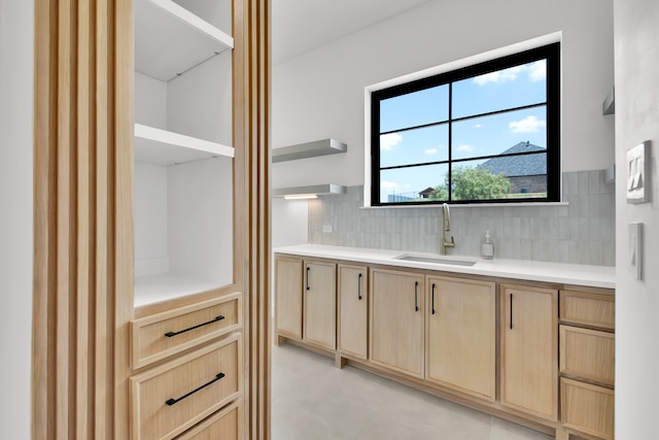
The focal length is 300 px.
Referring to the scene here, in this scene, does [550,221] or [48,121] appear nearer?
[48,121]

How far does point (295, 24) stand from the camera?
286cm

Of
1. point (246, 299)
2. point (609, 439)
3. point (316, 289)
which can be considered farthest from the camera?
point (316, 289)

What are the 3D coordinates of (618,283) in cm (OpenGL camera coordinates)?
(95, -21, -98)

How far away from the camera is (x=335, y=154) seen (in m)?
3.11

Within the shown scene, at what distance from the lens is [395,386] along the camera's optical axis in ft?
7.25

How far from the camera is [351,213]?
9.95 ft

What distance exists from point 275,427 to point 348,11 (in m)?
3.27

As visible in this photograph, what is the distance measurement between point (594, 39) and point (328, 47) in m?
2.21

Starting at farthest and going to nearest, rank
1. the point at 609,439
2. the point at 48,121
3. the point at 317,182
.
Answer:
the point at 317,182 → the point at 609,439 → the point at 48,121

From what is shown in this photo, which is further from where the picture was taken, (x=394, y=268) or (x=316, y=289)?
(x=316, y=289)

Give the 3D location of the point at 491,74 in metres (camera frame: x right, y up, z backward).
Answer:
(1.31, 1.17, -2.40)

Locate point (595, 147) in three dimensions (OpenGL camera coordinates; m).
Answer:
(1.72, 0.47, -1.93)

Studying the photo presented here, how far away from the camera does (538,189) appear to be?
7.20ft

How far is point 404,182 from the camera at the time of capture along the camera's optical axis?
112 inches

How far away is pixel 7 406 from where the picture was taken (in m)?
0.61

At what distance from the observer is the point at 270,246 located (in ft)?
4.14

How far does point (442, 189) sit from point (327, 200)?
1173mm

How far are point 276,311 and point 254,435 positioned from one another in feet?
5.72

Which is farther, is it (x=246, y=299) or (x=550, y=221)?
(x=550, y=221)

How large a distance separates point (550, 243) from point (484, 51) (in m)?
1.54

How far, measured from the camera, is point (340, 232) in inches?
123

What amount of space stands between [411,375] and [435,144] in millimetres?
1910
